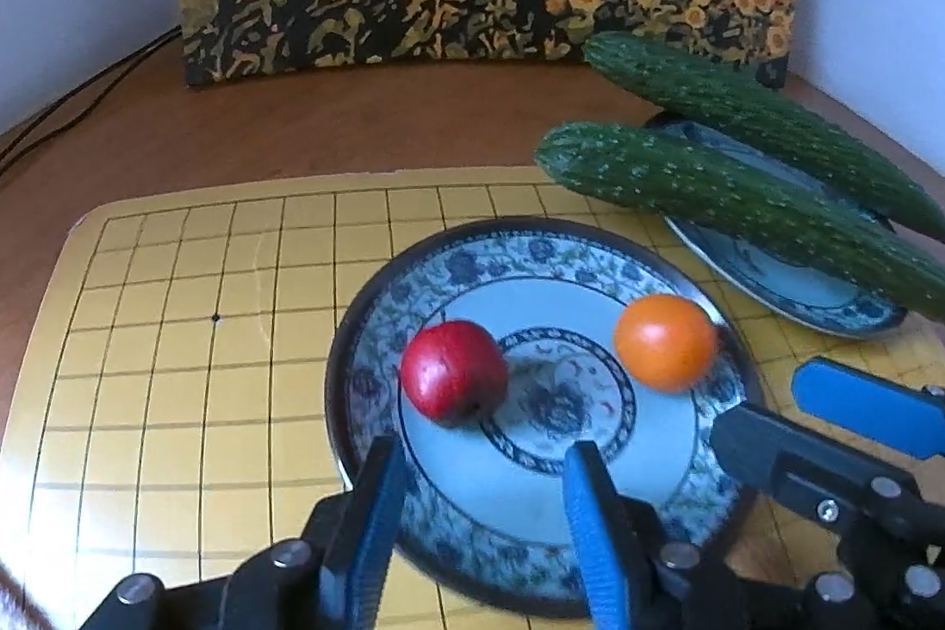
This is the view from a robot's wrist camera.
Estimate how far from the lens the orange at (664, 341) is. Answer: About 15.7 cm.
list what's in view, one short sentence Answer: There are two cucumbers, a red fruit, an orange fruit, two patterned plates, a yellow grid board, dark cables, a floral-patterned item at the back and black-and-blue gripper parts.
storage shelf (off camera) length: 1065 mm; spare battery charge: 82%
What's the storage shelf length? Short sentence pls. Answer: The storage shelf is 1065 mm long.
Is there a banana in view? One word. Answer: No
What distance separates the yellow grid mat at (176, 333) from the camera? Answer: About 17.6 cm.
Set the gripper width for the red apple at (453, 370): how wide is it? Answer: About 3.0 cm.
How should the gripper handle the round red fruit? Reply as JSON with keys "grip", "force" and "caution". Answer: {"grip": "close both fingers around its sides", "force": "gentle", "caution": "it may roll or bruise"}
